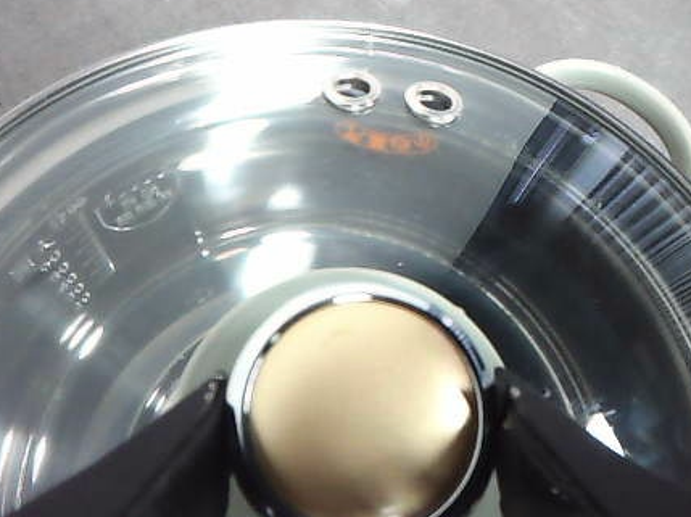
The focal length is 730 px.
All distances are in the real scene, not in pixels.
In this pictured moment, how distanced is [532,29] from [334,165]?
0.22 metres

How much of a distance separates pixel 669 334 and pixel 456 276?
2.73 inches

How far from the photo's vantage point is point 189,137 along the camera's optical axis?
215mm

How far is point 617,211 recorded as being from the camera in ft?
0.71

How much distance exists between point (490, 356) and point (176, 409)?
0.173ft

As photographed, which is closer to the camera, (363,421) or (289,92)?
(363,421)

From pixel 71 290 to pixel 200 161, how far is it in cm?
5.4

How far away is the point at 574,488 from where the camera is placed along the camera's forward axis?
0.287 feet

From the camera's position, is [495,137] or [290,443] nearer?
[290,443]

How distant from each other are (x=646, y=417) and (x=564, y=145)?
0.09m

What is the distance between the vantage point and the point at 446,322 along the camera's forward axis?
0.406ft

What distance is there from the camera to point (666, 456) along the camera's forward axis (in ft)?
0.70

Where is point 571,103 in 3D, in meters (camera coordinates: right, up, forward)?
(0.068, 0.047, 0.218)

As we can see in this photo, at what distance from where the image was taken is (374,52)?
8.54 inches

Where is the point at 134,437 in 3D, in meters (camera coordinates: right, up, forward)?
(-0.029, -0.025, 0.102)

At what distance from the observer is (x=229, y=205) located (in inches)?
9.08

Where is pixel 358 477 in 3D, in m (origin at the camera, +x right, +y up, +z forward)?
(0.002, -0.034, 0.113)

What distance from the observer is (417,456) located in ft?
0.38

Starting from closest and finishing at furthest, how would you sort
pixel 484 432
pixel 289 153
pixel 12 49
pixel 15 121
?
pixel 484 432
pixel 15 121
pixel 289 153
pixel 12 49

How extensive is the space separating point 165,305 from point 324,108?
0.08 m

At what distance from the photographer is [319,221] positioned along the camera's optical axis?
0.24m

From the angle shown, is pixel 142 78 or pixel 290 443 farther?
pixel 142 78

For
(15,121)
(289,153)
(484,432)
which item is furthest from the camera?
(289,153)
